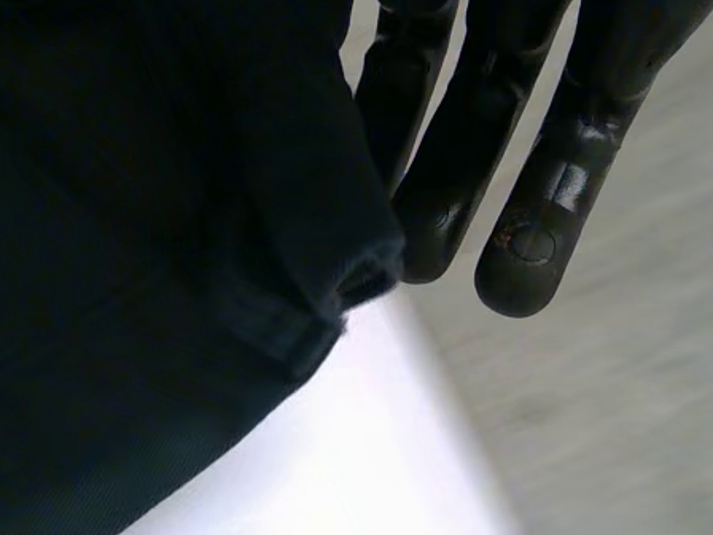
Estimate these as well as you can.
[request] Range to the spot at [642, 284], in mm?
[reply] Roughly 536 millimetres.
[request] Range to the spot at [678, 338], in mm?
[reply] Roughly 521 millimetres.
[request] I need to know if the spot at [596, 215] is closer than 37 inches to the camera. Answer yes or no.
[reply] Yes.
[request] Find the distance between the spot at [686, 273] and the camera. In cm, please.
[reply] Roughly 52.0 centimetres.
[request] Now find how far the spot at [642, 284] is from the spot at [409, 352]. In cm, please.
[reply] Roughly 21.1 centimetres.
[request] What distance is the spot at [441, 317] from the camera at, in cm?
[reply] Roughly 62.1 centimetres.
